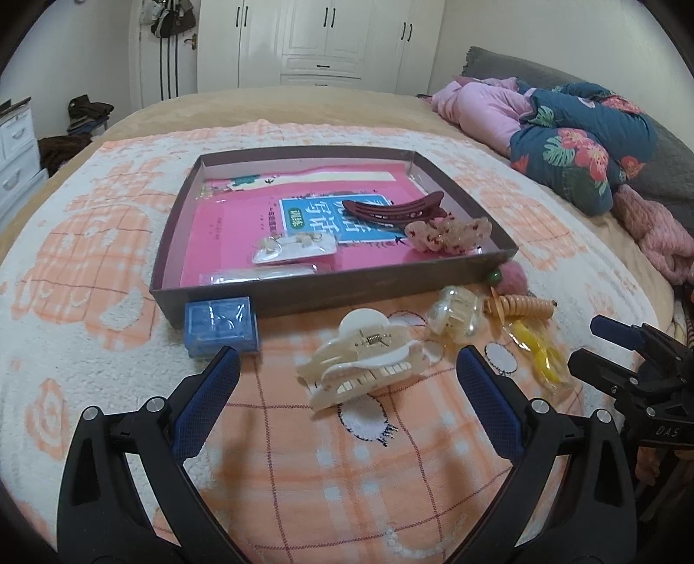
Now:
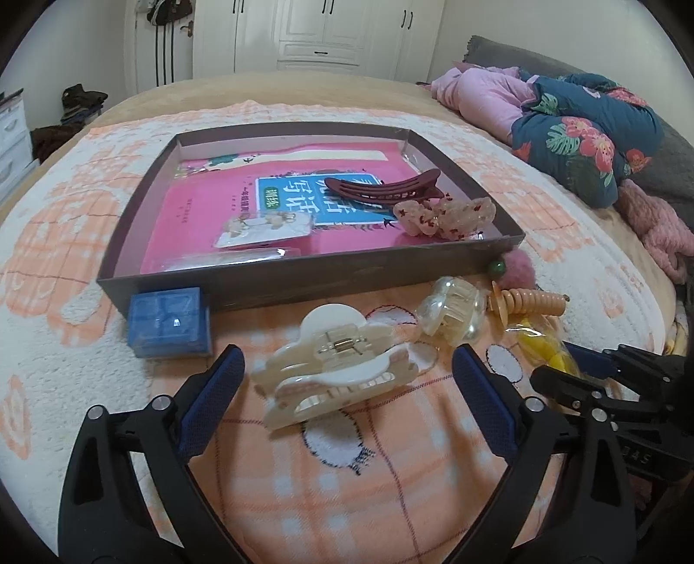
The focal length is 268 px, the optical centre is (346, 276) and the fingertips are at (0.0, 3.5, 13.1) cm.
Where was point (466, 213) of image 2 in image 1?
[466, 231]
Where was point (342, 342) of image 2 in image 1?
[373, 337]
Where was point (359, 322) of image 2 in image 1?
[384, 323]
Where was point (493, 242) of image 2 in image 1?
[489, 256]
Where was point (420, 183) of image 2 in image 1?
[426, 204]
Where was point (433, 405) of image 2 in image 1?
[442, 391]
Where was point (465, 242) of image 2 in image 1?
[465, 257]
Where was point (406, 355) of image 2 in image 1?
[420, 348]
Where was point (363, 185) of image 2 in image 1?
[376, 206]
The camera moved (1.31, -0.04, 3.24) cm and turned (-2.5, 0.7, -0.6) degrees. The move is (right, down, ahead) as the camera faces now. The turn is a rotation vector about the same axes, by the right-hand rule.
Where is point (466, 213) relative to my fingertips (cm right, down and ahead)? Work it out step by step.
Same point in image 1: (466, 231)
Lens distortion: small
Without the rotation = (466, 231) rotated by (2.5, -0.7, 0.6) degrees = (464, 220)
Parallax in y = 220 − 213 = 7 px, too small to triangulate
Depth ≈ 17.5 cm
Right of the camera ≈ 8.6 cm
Down from the camera ≈ -4.5 cm
From the fingertips = (right, down, depth) − fingertips = (8.6, -4.5, 17.5) − (0.0, 3.5, 13.1) = (8.6, -8.0, 4.4) cm
Would the fingertips close on that exact spot? no
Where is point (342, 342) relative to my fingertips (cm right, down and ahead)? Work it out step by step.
Same point in image 1: (373, 337)
Lens distortion: small
Without the rotation = (373, 337) rotated by (2.5, -0.7, 0.6) degrees = (369, 325)
Parallax in x = 369 − 342 = 27 px
Pixels from centre = 369 − 346 = 23 px
Depth = (focal length × move right − pixels from centre × move ahead) ÷ parallax = (268 × 1.31 − 23 × 3.24) ÷ 27 = (351.08 − 74.52) ÷ 27 = 276.56 ÷ 27 = 10.2 cm
Right of the camera = (x − centre x) × depth ÷ focal length = (342 − 346) × 10.2 ÷ 268 = -0.2 cm
Down from the camera = (y − centre y) × depth ÷ focal length = (342 − 276) × 10.2 ÷ 268 = 2.5 cm
From the fingertips = (right, down, depth) − fingertips = (-0.2, 2.5, 10.2) − (0.0, 3.5, 13.1) = (-0.2, -1.0, -2.9) cm
Would the fingertips close on that exact spot? maybe
